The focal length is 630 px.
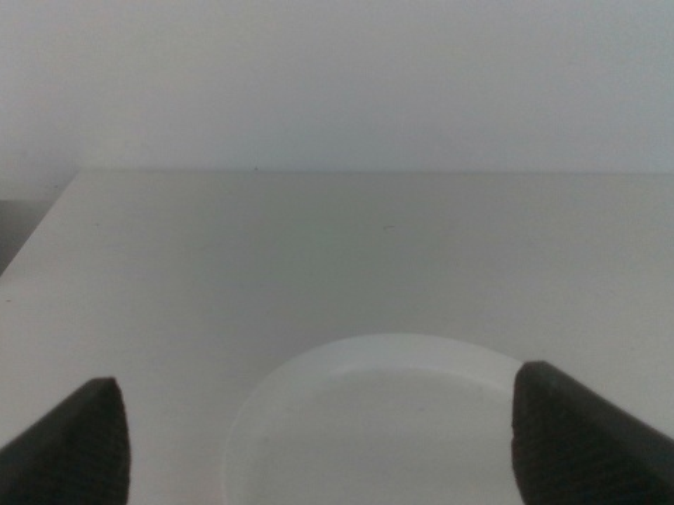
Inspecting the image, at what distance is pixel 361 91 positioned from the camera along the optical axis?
0.603 meters

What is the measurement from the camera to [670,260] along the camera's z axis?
1.626 feet

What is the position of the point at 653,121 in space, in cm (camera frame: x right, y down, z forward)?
(30.2, -12.5, 62.3)

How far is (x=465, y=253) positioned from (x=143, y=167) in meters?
0.337

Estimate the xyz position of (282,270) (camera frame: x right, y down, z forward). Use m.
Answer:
(-0.040, 0.013, 0.467)

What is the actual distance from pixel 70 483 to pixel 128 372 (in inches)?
11.20

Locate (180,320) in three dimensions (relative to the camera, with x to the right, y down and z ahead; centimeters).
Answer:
(-10.1, 4.4, 40.6)

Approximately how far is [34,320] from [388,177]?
0.357 m

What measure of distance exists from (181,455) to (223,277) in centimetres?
16.9

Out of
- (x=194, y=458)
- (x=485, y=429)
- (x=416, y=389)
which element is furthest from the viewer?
(x=416, y=389)

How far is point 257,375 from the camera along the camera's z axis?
14.27 inches

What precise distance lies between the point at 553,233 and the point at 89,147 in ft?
1.452

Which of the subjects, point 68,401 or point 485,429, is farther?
point 485,429

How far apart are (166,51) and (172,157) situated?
104 millimetres

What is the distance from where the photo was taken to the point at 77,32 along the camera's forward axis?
22.41 inches

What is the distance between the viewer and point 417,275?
464mm

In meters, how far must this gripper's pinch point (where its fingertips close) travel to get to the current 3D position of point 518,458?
0.035

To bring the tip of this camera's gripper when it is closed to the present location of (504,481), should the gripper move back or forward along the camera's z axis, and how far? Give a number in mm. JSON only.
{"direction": "forward", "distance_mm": 181}

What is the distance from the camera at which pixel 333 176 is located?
0.634m

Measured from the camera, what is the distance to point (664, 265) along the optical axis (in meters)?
0.486

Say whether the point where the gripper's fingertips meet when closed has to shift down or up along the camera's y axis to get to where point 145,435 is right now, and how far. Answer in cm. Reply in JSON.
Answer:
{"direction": "down", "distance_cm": 6.3}

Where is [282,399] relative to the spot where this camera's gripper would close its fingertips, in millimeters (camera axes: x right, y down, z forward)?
(-28, 49, 220)

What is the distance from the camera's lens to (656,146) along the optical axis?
25.03 inches

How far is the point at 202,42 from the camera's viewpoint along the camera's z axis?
57.7 centimetres

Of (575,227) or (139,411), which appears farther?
(575,227)

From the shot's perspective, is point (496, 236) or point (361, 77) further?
point (361, 77)

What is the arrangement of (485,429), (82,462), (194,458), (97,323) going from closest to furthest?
(82,462) < (194,458) < (485,429) < (97,323)
